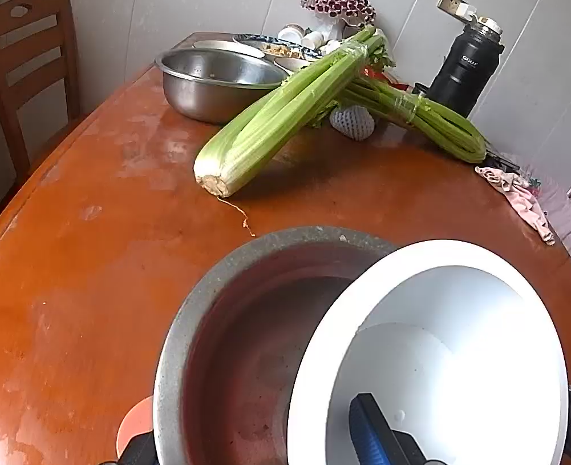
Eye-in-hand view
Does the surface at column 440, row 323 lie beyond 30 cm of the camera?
No

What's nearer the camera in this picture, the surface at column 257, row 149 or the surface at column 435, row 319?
The surface at column 435, row 319 is in front.

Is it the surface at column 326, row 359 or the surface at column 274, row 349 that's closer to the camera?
The surface at column 326, row 359 is nearer.

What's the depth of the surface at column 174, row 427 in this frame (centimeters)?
The depth is 7.9 cm.

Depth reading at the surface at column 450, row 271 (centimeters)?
It's roughly 10.3 cm from the lens.

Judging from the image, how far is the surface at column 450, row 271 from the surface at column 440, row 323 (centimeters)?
Roughly 3.4 cm in a straight line.

